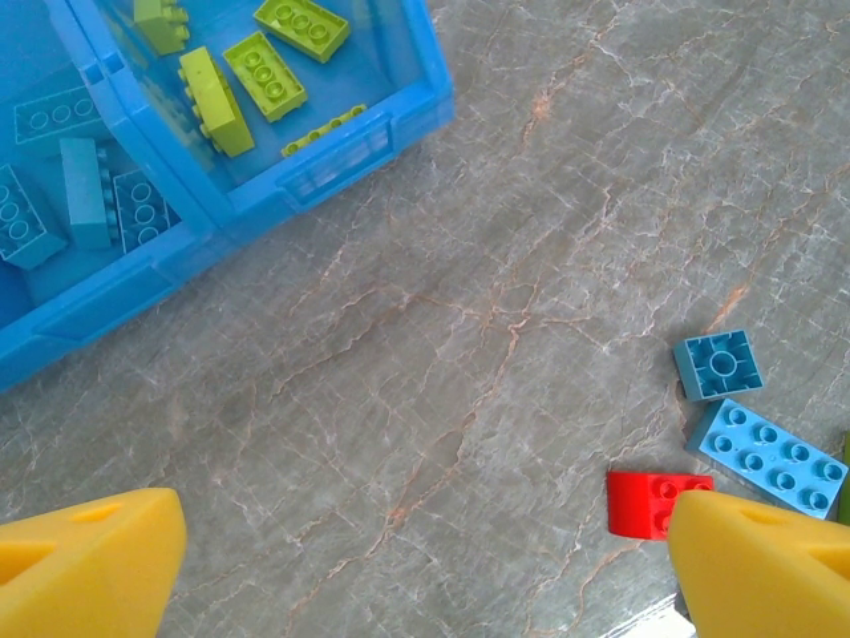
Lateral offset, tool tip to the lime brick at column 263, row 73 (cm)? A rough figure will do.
Around 11cm to the left.
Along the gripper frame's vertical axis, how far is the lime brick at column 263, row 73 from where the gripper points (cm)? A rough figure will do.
Shift 7cm up.
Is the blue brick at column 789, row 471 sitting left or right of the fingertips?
Looks like right.
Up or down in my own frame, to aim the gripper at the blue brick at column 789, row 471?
Move down.
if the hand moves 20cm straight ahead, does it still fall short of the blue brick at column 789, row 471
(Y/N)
N
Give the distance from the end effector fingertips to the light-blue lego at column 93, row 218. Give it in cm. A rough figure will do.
Approximately 31cm.
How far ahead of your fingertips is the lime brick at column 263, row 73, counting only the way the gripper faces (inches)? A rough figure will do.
It's 13in.
